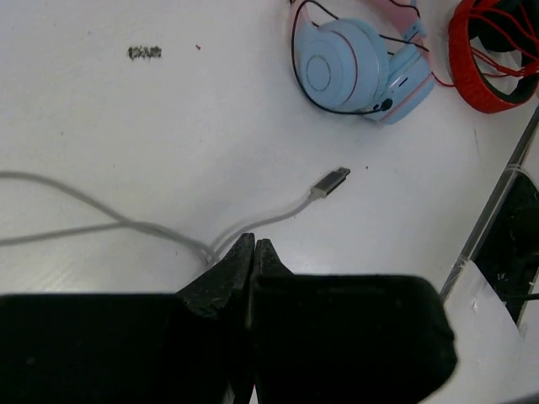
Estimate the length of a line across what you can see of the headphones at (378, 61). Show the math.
Actual size ~ 13.4 cm
Opposite edges: (292, 61), (428, 61)
Size in the image = 428 - 292 = 136 px
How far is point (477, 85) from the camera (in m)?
0.450
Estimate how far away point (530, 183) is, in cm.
49.8
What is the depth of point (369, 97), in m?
0.310
